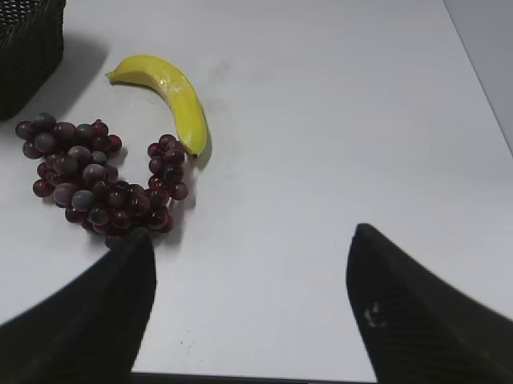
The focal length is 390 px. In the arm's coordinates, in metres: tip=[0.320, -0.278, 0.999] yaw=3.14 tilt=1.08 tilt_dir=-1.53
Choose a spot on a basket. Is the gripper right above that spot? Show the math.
Basket: at (30, 23)
Going straight down, the gripper lands: below the picture
Offset right in the picture ≈ -0.229 m
Offset up in the picture ≈ 0.322 m
Picture right, in the arm's axes = (cos(yaw), sin(yaw)) = (cos(3.14), sin(3.14)) = (-1.000, 0.002)
Picture up, in the arm's axes = (-sin(yaw), cos(yaw)) = (-0.002, -1.000)
Move = offset right × picture right + offset up × picture up = -0.229 × (-1.000, 0.002) + 0.322 × (-0.002, -1.000) = (0.228, -0.322) m
Goal = tip + move = (0.320, -0.278) + (0.228, -0.322) = (0.548, -0.600) m
Distance to move = √(0.228² + (-0.322)²) = 0.395 m
Lined up (within 0.02 m)? 0.395 ≥ 0.02, so no
